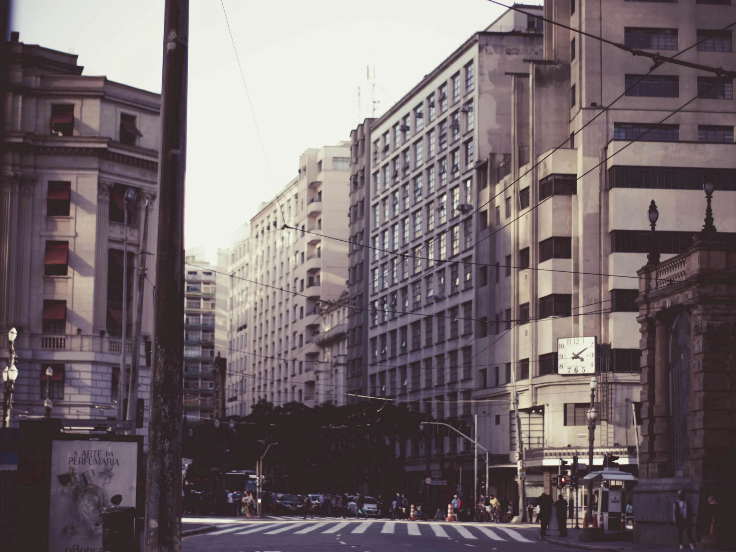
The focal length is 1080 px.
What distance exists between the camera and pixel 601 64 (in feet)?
221

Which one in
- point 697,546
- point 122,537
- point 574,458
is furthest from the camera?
point 574,458

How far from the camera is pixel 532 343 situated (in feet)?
222

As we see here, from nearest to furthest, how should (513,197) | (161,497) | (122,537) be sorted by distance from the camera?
1. (161,497)
2. (122,537)
3. (513,197)

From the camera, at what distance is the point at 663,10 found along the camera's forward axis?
67716 millimetres

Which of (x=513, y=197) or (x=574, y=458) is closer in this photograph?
(x=574, y=458)

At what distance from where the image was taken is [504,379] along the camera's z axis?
7202cm

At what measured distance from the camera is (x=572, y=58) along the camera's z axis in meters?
70.8

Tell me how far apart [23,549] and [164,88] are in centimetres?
786

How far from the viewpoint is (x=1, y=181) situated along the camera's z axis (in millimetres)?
2781

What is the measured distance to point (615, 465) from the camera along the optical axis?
176 ft

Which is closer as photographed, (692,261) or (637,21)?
(692,261)

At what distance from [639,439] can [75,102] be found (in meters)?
35.3

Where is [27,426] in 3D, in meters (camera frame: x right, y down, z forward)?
(-4.27, 1.89, 13.62)

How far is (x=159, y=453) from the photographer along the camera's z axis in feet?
24.8

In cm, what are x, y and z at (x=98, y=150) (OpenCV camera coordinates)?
(-1422, -660, 5730)

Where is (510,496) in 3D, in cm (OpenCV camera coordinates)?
(944, 1459, 7151)

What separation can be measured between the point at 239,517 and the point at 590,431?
23000 mm

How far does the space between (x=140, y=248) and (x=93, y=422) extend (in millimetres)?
14569

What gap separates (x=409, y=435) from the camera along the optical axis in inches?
3099

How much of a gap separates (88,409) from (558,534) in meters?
24.6

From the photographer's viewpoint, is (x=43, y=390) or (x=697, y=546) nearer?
(x=697, y=546)

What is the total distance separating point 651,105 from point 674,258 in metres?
35.2
